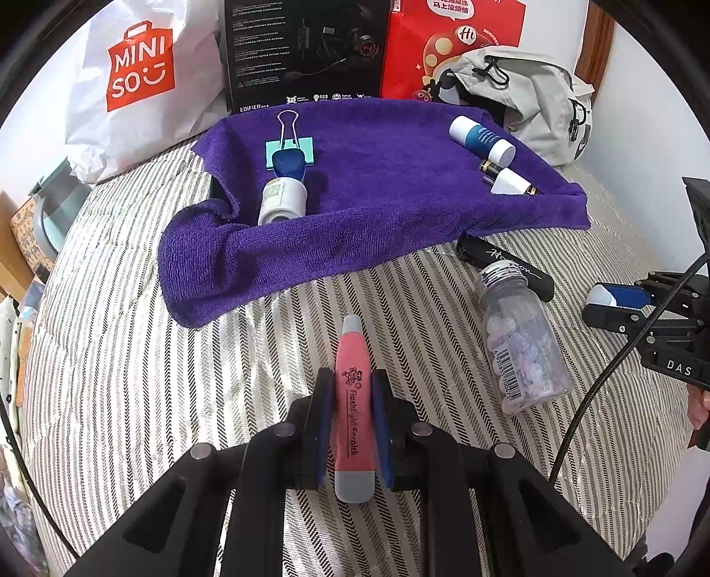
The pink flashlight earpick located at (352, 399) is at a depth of 111 mm.
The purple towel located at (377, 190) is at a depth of 198 mm.
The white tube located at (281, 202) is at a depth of 145 mm.
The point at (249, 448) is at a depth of 68 mm.
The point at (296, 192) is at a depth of 154 mm.
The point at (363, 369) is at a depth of 118 mm.
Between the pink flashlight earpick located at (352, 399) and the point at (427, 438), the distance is 44 mm.
